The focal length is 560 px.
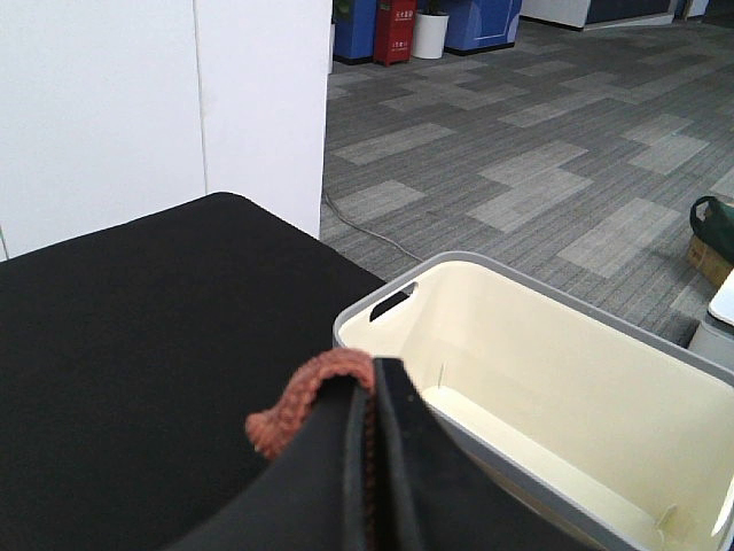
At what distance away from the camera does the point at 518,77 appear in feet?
16.127

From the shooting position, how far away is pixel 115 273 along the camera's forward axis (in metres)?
0.949

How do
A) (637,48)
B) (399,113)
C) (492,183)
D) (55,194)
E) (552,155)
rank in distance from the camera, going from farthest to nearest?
(637,48), (399,113), (552,155), (492,183), (55,194)

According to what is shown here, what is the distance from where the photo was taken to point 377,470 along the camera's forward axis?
9.8 centimetres

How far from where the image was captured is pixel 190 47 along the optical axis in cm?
107.0

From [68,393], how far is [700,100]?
5265 mm

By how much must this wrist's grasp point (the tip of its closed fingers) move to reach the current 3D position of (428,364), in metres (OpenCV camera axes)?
(0.083, 0.118, 0.624)

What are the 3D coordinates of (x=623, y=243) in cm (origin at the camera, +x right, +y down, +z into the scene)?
(119.3, -3.0, 263.3)

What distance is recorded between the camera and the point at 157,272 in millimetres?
959

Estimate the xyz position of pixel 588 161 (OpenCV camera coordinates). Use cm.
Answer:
(135.2, -53.8, 343.9)

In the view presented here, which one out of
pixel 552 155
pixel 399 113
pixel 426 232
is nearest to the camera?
pixel 426 232

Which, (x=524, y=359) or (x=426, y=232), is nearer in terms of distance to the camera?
(x=524, y=359)

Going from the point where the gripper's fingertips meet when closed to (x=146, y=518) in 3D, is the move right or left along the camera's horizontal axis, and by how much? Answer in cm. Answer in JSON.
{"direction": "left", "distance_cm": 22.6}

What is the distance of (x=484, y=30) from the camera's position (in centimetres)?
542.8

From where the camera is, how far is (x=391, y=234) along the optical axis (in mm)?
2539

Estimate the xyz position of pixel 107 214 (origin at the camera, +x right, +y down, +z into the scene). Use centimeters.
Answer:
(-48.7, -6.9, 107.8)

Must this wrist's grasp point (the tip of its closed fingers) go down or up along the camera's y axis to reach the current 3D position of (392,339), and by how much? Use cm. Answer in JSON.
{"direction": "down", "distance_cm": 7.1}

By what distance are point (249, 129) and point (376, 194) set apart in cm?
162.3

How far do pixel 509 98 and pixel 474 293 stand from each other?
13.224 feet

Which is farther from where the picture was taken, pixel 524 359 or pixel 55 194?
pixel 55 194

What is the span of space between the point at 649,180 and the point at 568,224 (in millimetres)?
867

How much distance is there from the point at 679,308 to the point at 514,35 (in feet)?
13.853

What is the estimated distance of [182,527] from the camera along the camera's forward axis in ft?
1.921

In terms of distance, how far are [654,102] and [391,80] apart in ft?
6.924

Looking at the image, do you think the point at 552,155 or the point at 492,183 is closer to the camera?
the point at 492,183

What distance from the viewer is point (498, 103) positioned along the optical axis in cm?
425.7

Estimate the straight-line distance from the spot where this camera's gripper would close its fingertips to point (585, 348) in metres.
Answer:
0.579
